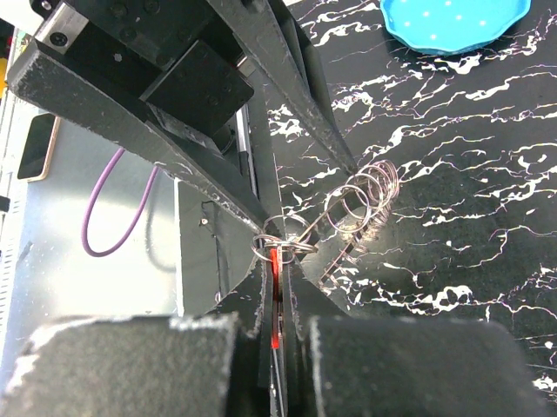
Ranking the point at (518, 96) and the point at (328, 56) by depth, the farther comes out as the point at (328, 56).
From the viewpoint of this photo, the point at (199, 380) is 30 mm away.
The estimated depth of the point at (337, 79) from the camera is 522 mm.
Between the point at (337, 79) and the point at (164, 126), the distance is 431 mm.
